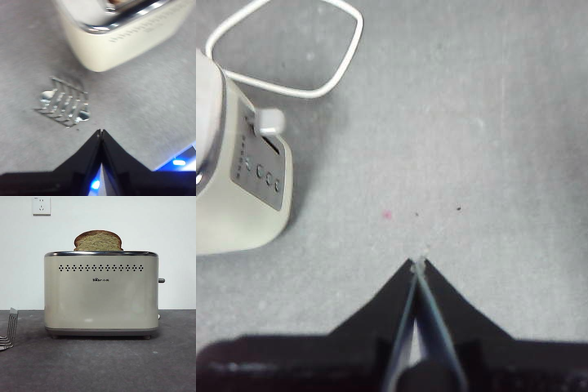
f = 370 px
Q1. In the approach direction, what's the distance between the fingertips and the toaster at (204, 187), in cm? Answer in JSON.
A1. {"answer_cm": 15.6}

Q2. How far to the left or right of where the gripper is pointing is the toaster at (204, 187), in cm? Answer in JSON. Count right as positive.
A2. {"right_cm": -17.0}

